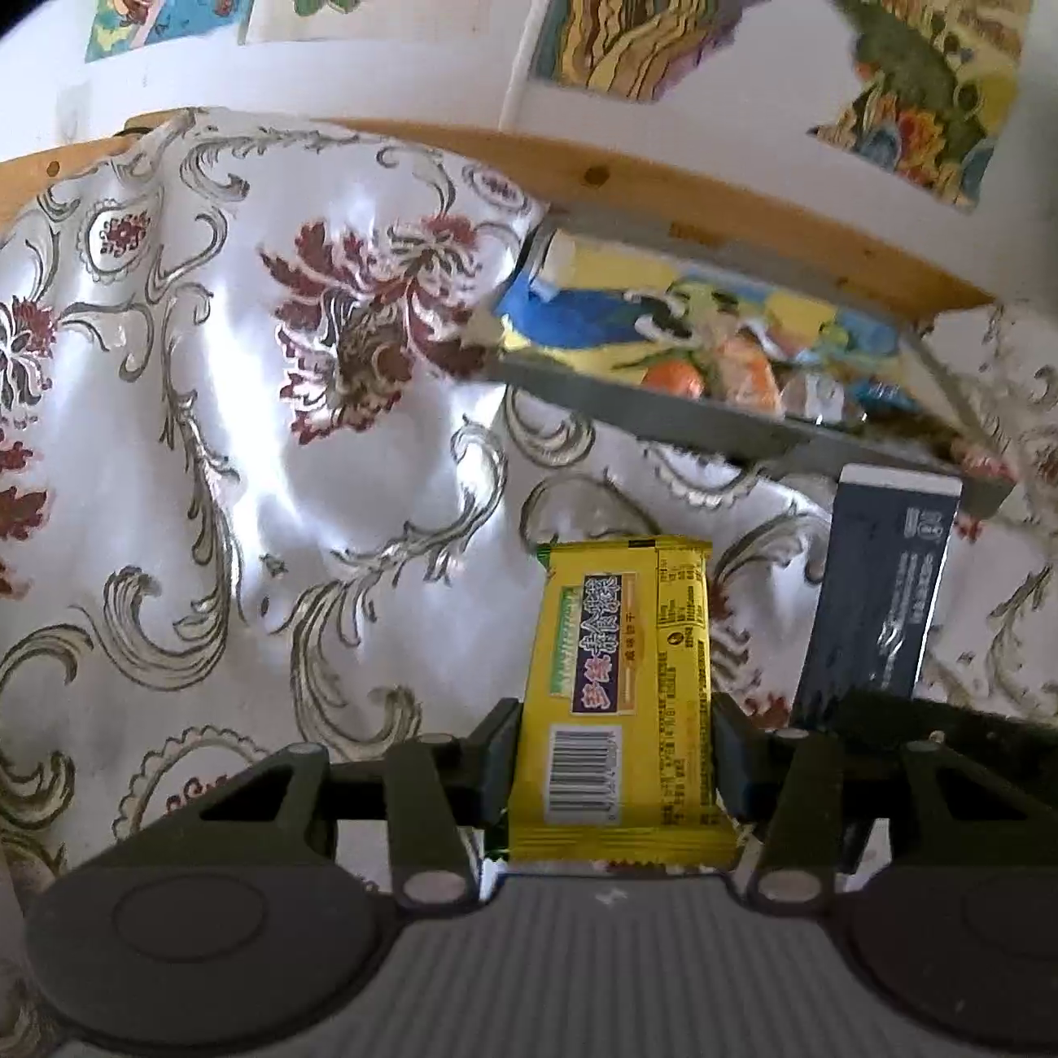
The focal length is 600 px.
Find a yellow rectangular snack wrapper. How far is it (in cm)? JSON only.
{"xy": [615, 758], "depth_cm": 12.7}
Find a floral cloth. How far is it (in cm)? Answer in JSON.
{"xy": [249, 519], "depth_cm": 20.8}
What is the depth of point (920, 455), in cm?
33.3
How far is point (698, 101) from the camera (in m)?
0.466
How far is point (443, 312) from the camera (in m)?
0.314
